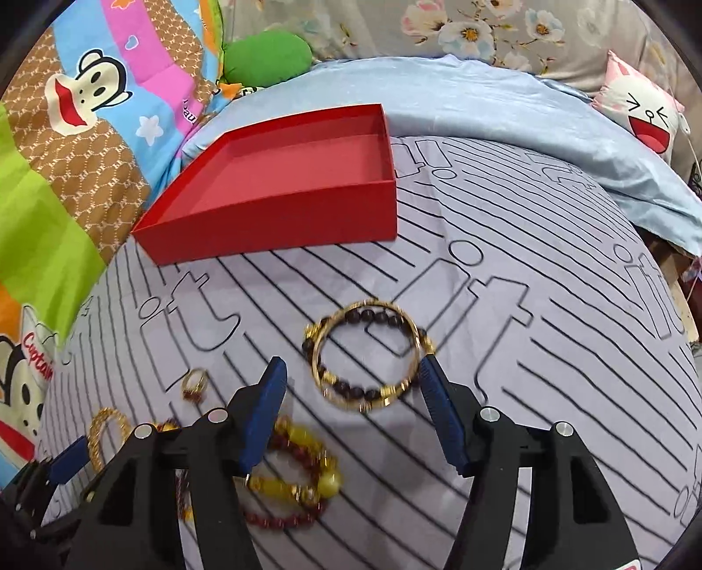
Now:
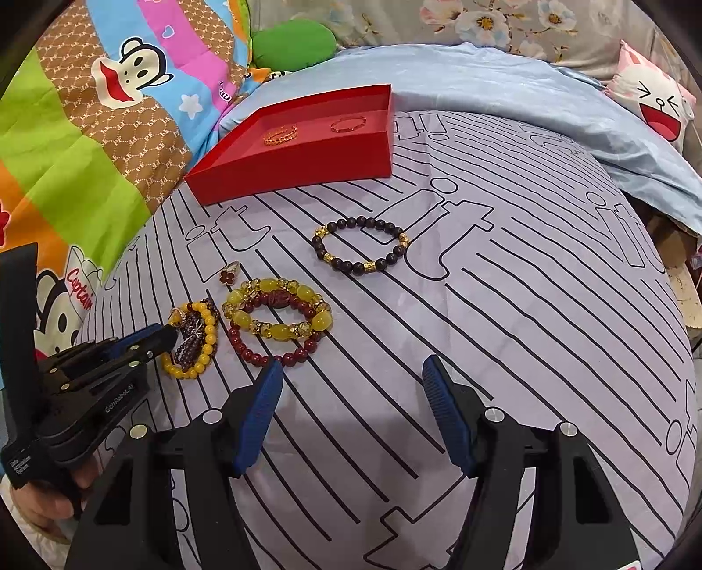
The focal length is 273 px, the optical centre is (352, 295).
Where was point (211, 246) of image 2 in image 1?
[168, 335]
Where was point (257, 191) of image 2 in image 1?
[221, 252]
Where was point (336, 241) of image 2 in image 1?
[334, 351]
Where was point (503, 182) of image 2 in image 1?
[531, 242]
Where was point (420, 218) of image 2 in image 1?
[443, 309]
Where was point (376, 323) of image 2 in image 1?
[400, 478]
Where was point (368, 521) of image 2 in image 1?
out of view
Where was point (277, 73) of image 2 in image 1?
[249, 89]
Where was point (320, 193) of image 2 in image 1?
[303, 263]
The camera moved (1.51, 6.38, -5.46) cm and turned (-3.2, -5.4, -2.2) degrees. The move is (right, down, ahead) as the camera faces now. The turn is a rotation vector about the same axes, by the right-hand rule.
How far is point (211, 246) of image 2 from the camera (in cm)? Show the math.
Match in image 1: (168, 335)
Lens distortion: too large to triangulate
Estimated depth ≈ 23.9 cm
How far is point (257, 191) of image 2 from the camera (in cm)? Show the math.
Match in image 1: (221, 252)
Lens distortion: too large to triangulate
Estimated depth ≈ 27.4 cm
